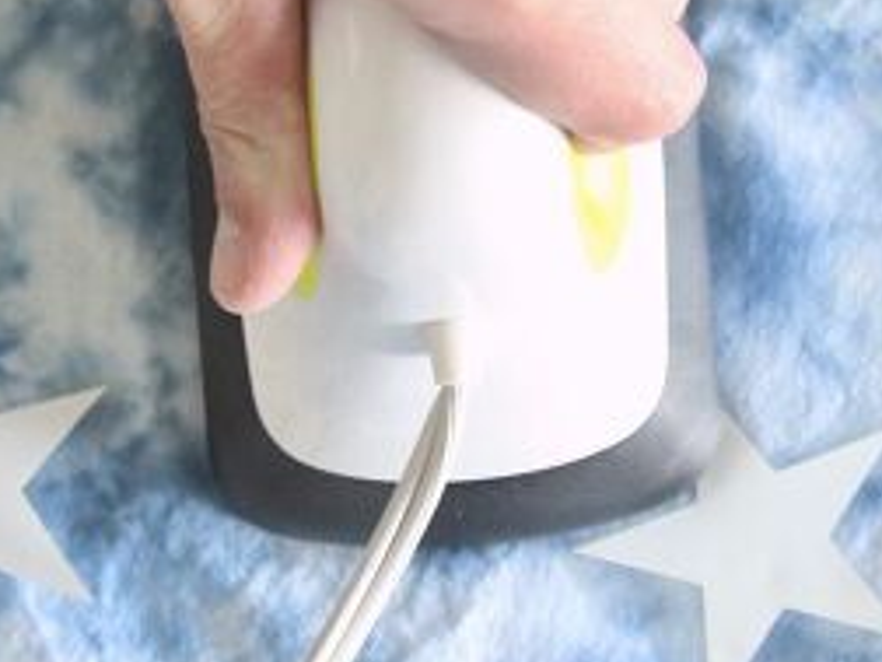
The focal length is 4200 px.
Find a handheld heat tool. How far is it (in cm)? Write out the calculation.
Position in the image: (477, 267)
Endpoints: (190, 127), (666, 499)
Apparent span = sqrt((666 - 190)^2 + (499 - 127)^2) = 604 px
Real span: about 12.1 cm
Distance = focal length * real span / apparent span = 4200 * 12.1 / 604 = 84.1 cm
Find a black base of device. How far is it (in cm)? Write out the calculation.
Position in the image: (509, 499)
Endpoints: (208, 429), (719, 401)
Apparent span = sqrt((719 - 208)^2 + (429 - 401)^2) = 512 px
Real span: about 10.8 cm
Distance = focal length * real span / apparent span = 4200 * 10.8 / 512 = 88.6 cm
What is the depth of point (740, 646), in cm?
89.2
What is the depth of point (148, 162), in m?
0.920
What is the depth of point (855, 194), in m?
0.915
